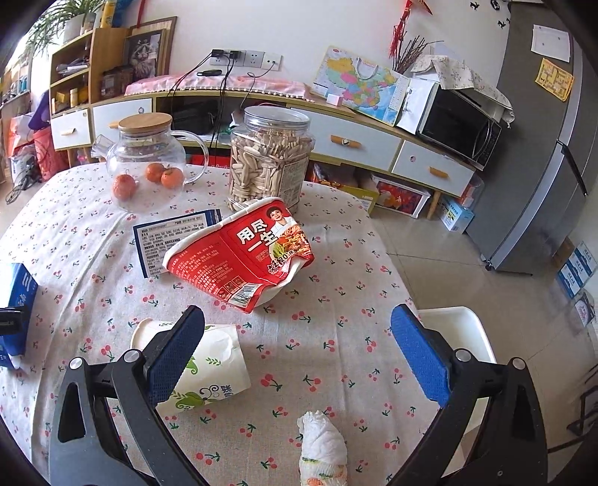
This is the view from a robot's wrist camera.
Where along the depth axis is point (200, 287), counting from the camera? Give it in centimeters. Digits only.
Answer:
17.3
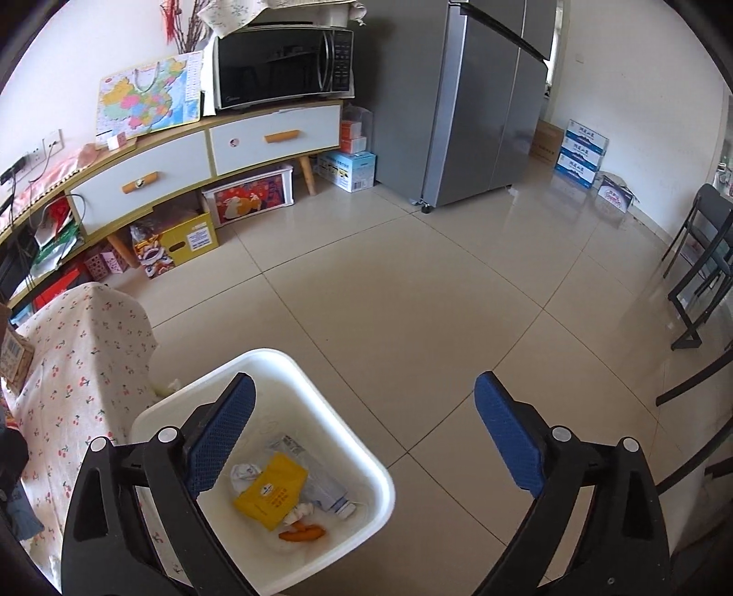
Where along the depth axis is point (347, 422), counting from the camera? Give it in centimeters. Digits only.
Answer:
49.6
